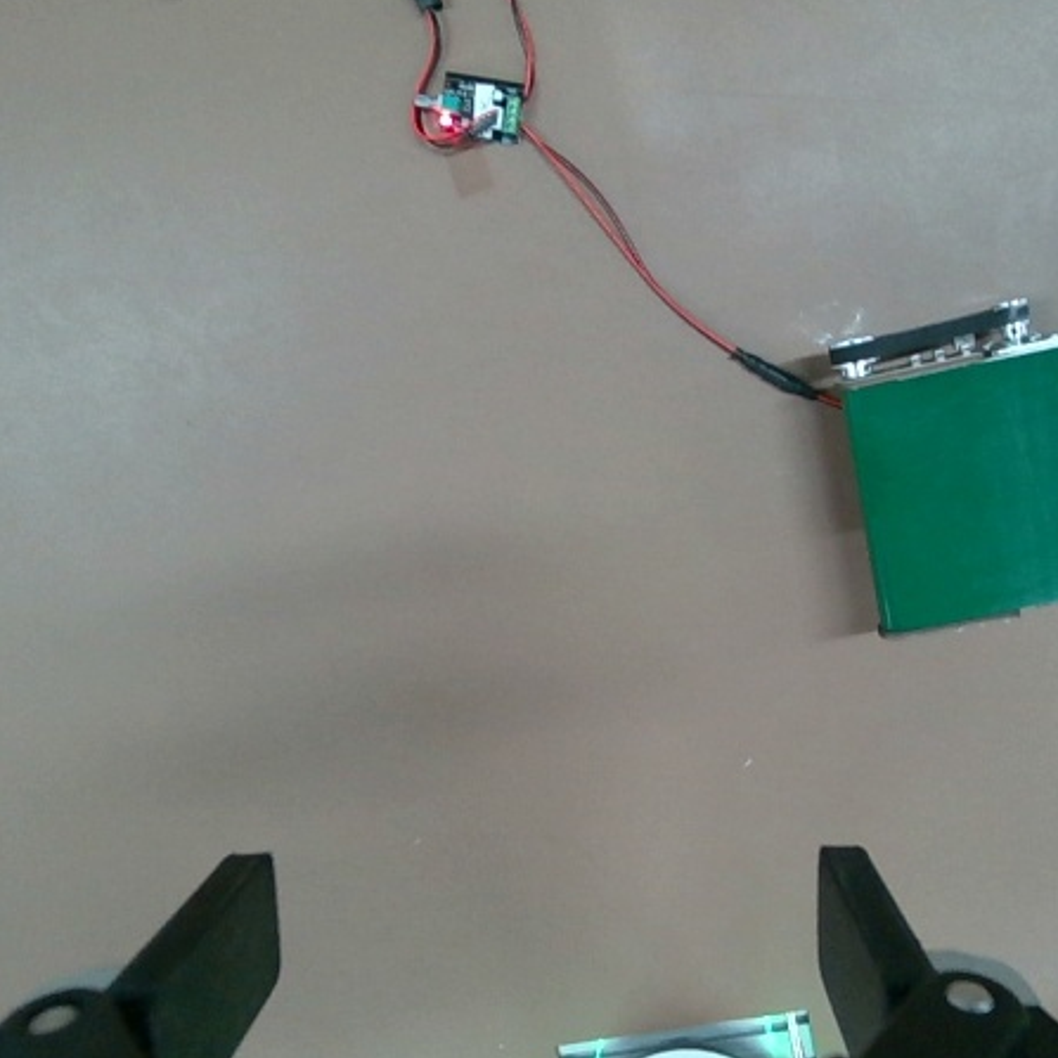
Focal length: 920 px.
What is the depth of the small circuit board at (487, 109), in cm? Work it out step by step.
True span ≈ 4.9 cm
Opposite edges: (440, 101), (519, 115)
Span in the image = √((519 - 440)² + (115 - 101)²) = 80 px
Distance from the camera = focal length · true span / span in the image = 920 · 4.9 / 80 = 56.4 cm
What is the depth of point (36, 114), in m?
0.574
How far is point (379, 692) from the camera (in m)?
0.649
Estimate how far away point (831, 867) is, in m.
0.138
